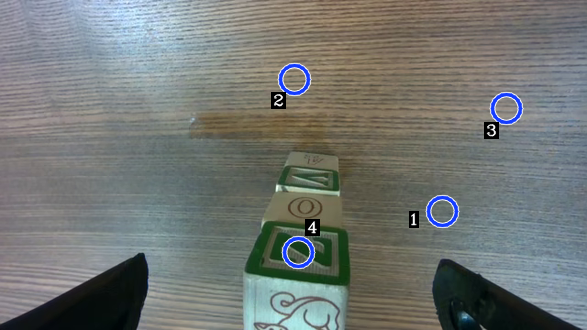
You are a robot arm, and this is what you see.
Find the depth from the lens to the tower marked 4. about 9.2 cm
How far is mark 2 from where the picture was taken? about 18.2 cm
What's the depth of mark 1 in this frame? about 19.4 cm
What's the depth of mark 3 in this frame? about 16.9 cm
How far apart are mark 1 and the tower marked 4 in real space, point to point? about 14.1 cm
